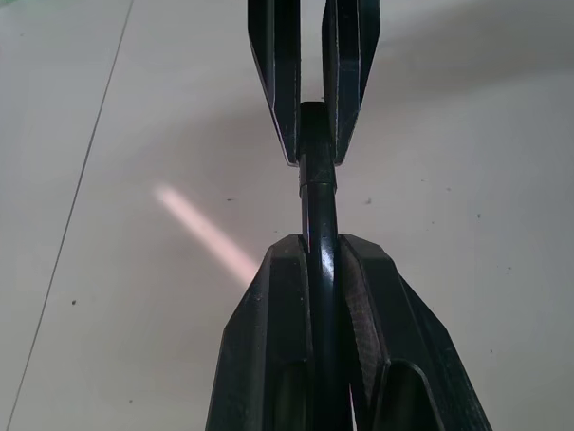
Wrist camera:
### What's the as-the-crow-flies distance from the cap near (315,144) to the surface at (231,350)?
about 6.4 centimetres

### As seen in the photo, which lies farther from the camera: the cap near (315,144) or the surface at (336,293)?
the cap near (315,144)

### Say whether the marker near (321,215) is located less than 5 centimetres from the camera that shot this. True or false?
false

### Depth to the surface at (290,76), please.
about 10.9 centimetres

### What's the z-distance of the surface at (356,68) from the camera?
about 10.6 centimetres

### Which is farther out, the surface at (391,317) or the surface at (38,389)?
the surface at (38,389)

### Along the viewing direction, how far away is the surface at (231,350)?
about 6.3 centimetres

